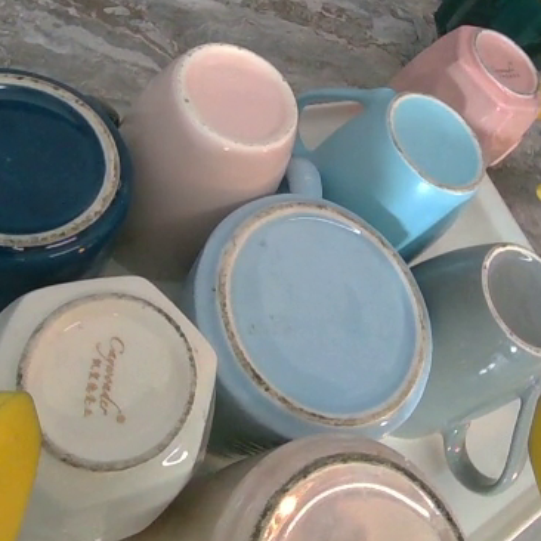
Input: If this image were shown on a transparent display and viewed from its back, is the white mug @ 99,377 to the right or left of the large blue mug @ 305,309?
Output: right
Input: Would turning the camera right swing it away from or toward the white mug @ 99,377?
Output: away from
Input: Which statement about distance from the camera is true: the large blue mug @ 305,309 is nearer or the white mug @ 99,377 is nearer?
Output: the white mug is nearer
